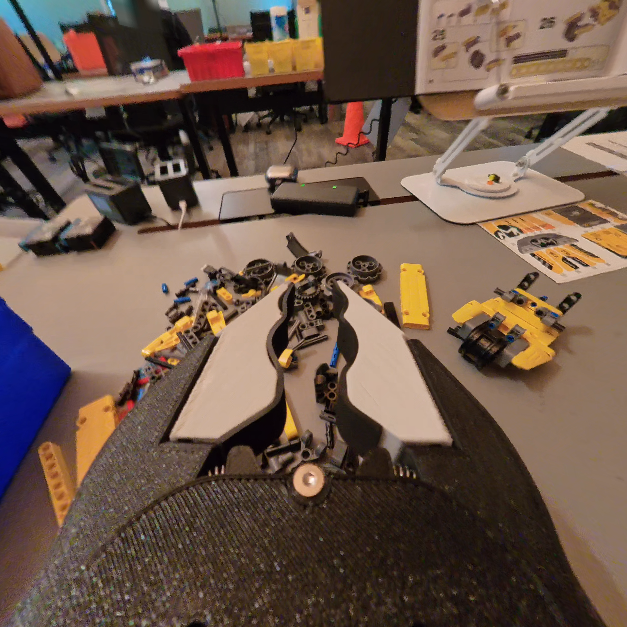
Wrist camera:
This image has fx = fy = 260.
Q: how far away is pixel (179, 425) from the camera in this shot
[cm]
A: about 7cm
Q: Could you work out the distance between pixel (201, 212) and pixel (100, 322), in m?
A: about 0.23m
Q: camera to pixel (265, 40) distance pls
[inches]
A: about 112in
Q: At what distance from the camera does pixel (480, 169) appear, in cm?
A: about 46cm
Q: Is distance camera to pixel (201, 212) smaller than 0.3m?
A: no
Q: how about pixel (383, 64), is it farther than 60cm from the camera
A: no
